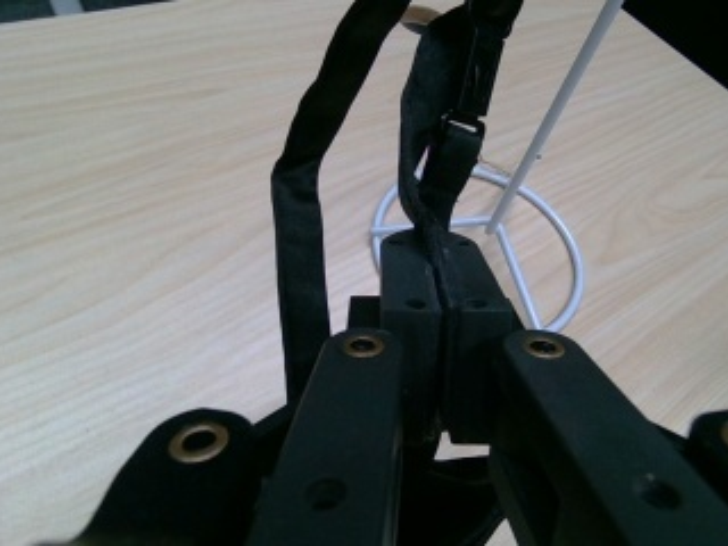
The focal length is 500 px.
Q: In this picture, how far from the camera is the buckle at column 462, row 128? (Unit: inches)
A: Roughly 4.6 in.
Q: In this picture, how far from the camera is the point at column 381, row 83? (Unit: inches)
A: Roughly 15.4 in.
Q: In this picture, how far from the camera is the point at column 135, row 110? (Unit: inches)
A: Roughly 13.2 in.
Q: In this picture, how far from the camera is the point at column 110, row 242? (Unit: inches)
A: Roughly 11.0 in.
